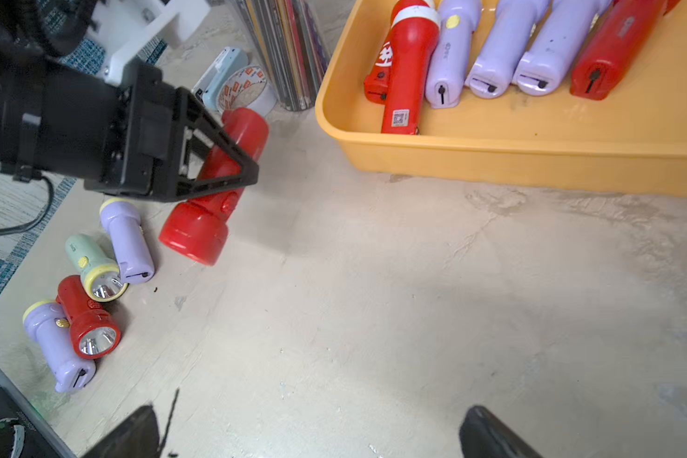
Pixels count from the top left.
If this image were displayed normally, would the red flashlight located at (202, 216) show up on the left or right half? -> left
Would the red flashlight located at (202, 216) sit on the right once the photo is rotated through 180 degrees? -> yes
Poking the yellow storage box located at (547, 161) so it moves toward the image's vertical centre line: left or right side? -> right
